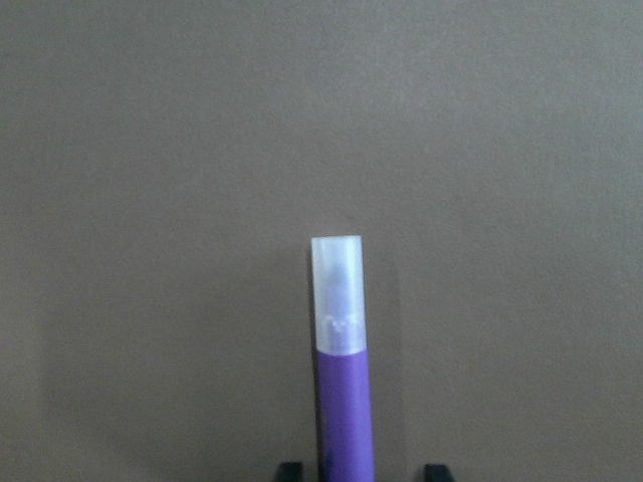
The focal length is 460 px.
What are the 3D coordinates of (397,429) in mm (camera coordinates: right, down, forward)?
(24, 62, 152)

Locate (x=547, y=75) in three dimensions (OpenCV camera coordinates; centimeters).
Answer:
(7.4, -5.4, 15.3)

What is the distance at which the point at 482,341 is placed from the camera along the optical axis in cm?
15.3

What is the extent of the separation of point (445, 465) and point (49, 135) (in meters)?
0.17

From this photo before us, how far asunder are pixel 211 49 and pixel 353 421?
126 millimetres

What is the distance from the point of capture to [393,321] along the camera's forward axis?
0.15 m

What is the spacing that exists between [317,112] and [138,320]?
0.09 m

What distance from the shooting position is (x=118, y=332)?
0.15 metres

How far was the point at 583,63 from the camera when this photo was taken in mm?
154

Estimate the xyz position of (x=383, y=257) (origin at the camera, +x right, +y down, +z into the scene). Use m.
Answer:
(0.020, 0.006, 0.152)

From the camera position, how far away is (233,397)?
0.497 ft

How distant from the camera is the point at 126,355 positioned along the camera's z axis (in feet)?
0.49

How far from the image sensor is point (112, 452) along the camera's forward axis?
0.494 feet

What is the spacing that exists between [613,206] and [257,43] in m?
0.13

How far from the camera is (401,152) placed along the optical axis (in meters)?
0.15

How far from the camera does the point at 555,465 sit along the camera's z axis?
153mm

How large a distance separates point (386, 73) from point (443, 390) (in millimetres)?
106

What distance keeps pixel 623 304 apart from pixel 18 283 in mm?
199
